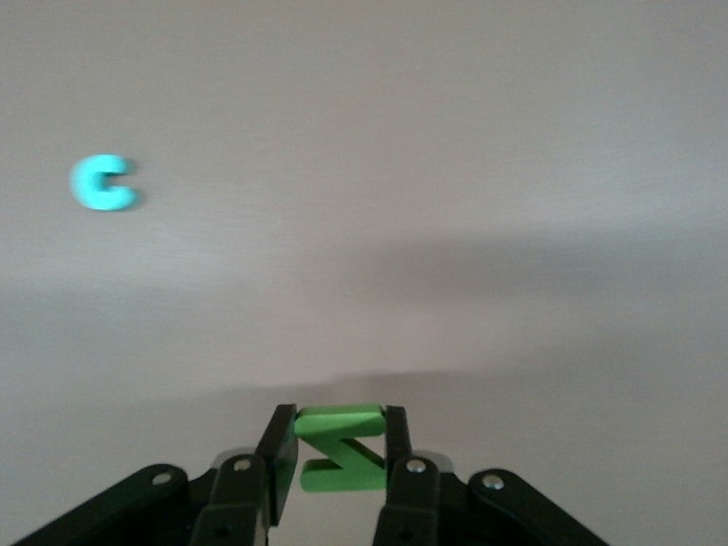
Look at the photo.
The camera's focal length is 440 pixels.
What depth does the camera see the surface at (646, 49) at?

The depth is 20 cm.

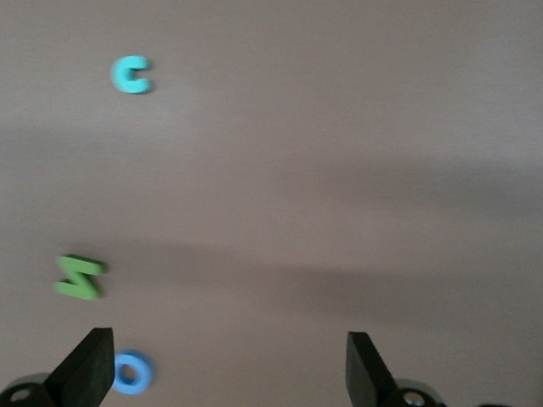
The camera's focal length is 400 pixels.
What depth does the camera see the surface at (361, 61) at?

The depth is 27 cm.

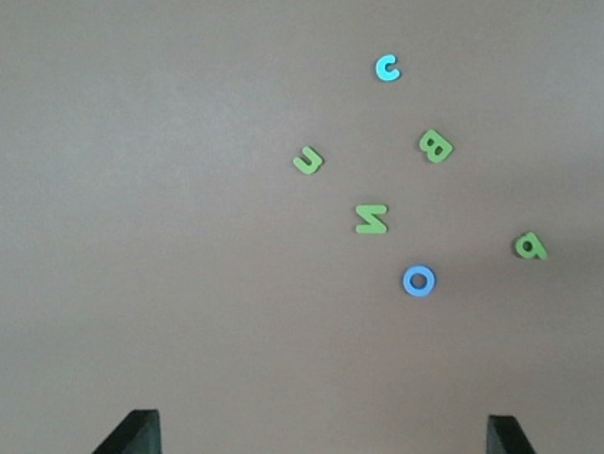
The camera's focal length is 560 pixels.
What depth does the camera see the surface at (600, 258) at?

The depth is 57 cm.

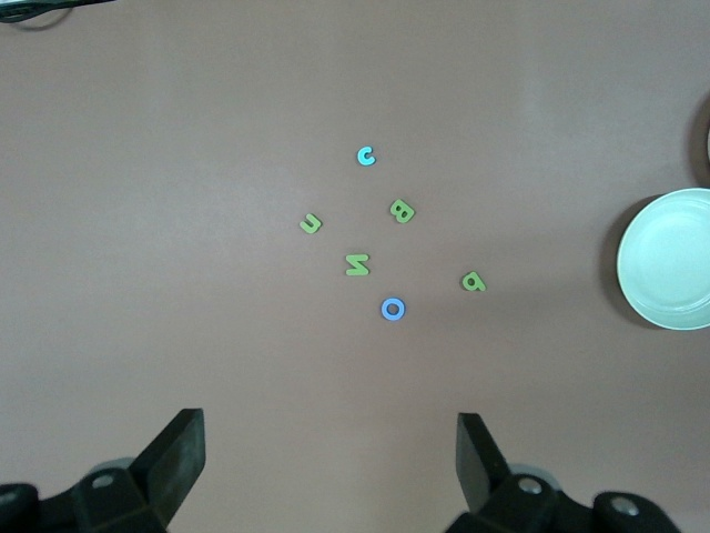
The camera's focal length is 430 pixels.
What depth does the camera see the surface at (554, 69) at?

The depth is 59 cm.

